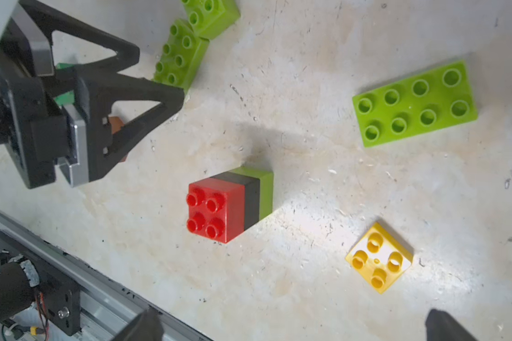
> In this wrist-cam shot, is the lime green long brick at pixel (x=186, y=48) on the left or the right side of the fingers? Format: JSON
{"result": "left"}
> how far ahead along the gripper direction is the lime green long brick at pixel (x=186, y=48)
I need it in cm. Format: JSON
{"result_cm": 18}
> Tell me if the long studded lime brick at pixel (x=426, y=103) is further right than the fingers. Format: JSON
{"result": true}
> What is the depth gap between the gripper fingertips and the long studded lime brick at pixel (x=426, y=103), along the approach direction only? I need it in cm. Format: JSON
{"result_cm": 10}
